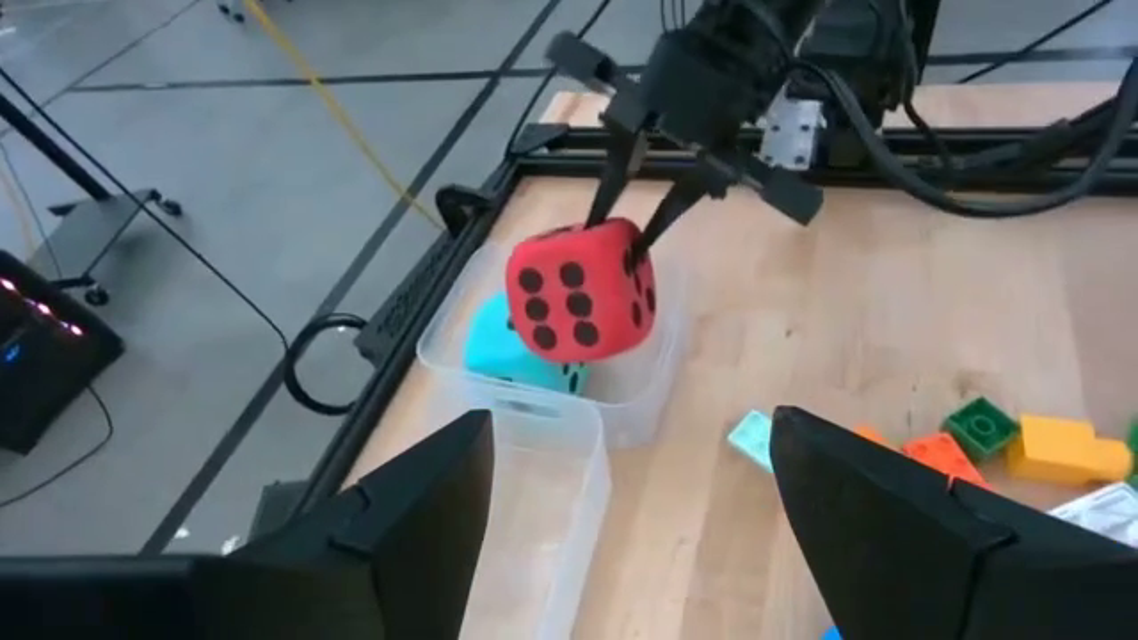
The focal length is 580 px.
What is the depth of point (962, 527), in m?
0.061
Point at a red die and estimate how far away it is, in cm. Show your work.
Position in the image: (578, 290)
Edge pixels: (511, 309), (654, 278)
Apparent span = √((654 - 511)² + (309 - 278)²) = 146 px
Physical span ≈ 9.4 cm
Depth = focal length · physical span / apparent span = 580 · 9.4 / 146 = 37.3 cm
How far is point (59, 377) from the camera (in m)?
1.980
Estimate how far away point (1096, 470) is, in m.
0.340
